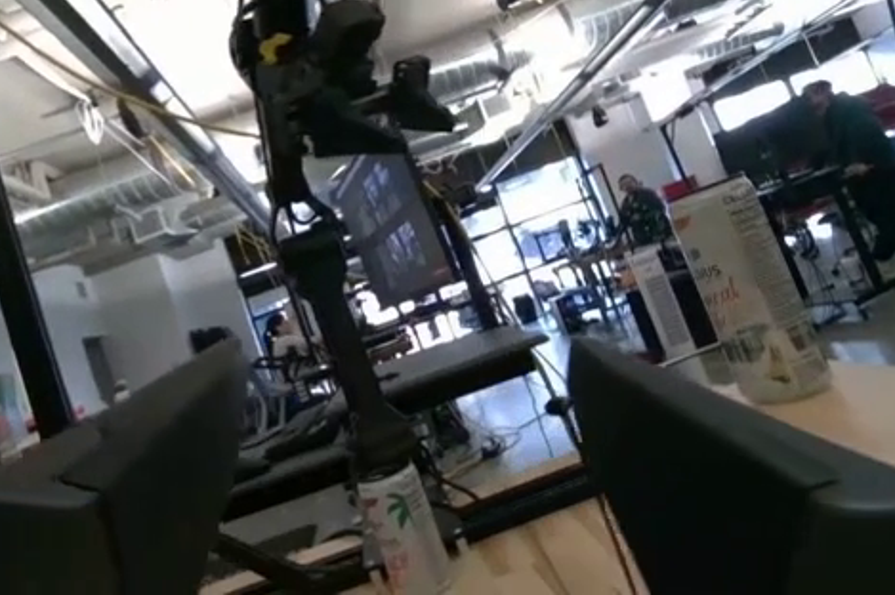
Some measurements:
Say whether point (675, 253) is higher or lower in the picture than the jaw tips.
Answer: Point (675, 253) is higher in the picture.
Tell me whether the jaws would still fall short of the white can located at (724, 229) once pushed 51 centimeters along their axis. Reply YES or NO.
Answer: NO
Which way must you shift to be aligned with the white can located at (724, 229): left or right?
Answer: The answer is right.
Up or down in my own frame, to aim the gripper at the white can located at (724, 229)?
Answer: Go down.
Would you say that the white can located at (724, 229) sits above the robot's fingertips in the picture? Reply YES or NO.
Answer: YES.
